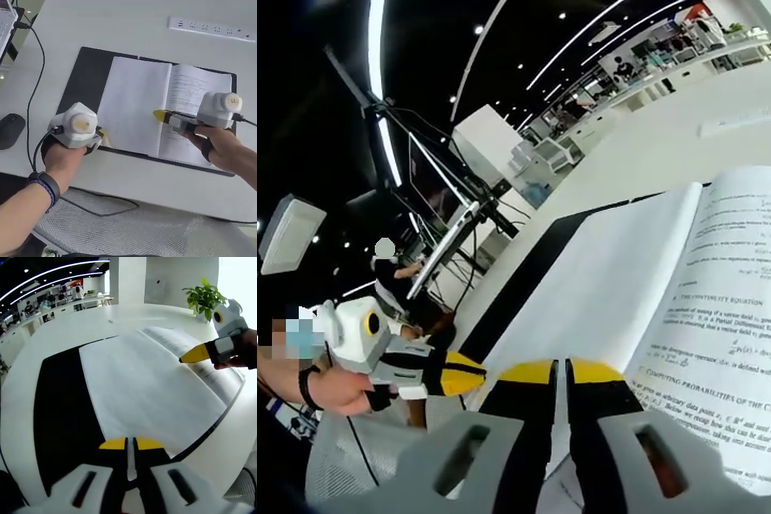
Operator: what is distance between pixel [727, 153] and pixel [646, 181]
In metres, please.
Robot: 0.120 m
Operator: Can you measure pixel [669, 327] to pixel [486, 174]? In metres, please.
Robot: 4.757 m
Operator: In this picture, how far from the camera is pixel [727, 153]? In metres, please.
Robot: 0.142 m
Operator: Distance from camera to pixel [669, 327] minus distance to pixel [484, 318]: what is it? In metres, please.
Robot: -0.261 m
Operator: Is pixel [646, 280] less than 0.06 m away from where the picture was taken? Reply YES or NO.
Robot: NO
